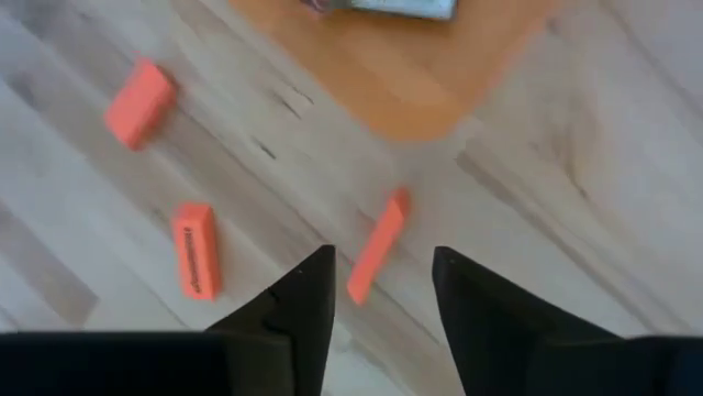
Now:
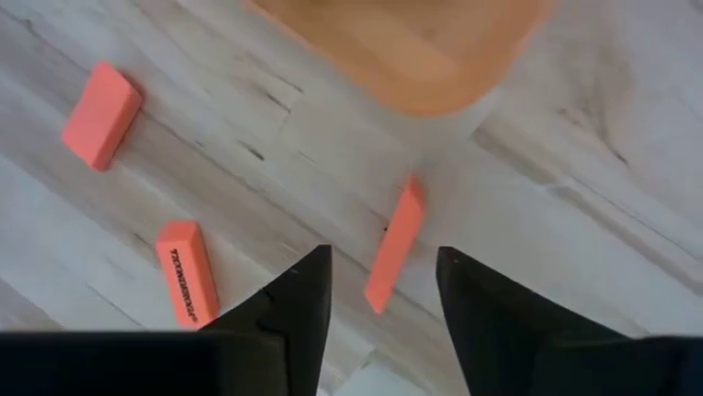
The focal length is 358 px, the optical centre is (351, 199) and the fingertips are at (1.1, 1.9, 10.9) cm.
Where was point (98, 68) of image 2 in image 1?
[140, 62]
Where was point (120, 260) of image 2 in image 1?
[139, 231]
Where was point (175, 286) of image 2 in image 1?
[184, 260]
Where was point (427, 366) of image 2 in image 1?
[398, 357]
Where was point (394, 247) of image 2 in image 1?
[377, 248]
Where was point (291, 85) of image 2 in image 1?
[305, 96]
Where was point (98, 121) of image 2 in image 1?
[136, 107]
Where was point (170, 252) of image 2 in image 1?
[184, 229]
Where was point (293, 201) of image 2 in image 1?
[296, 197]
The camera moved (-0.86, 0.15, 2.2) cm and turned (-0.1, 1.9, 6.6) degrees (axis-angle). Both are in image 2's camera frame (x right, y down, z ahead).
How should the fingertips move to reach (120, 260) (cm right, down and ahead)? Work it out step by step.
Same point in image 1: (139, 231)
Lens distortion: small
Corrected for the turn = (139, 231) rotated by (0.1, -1.9, -6.6) degrees = (128, 256)
Shift in x = 128 - 120 = 8 px, too small to triangulate
Depth: about 20.6 cm
Right of the camera: about -13.5 cm
Down from the camera: about 3.5 cm
From the fingertips = (right, down, depth) - fingertips = (-13.5, 3.5, 20.6) - (1.1, 1.9, 10.9) = (-14.6, 1.6, 9.7) cm
Between the fingers? no
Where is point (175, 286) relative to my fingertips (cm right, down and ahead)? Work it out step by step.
Same point in image 1: (184, 260)
Lens distortion: small
Corrected for the turn = (184, 260) rotated by (0.1, -1.9, -6.6) degrees = (178, 280)
Shift in y = 280 - 286 = -6 px, too small to triangulate
Depth: about 18.7 cm
Right of the camera = (x - centre x) * depth / focal length = (175 - 351) * 18.7 / 358 = -9.2 cm
Down from the camera = (y - centre y) * depth / focal length = (286 - 199) * 18.7 / 358 = 4.5 cm
From the fingertips = (right, down, depth) - fingertips = (-9.2, 4.5, 18.7) - (1.1, 1.9, 10.9) = (-10.3, 2.6, 7.8) cm
Between the fingers? no
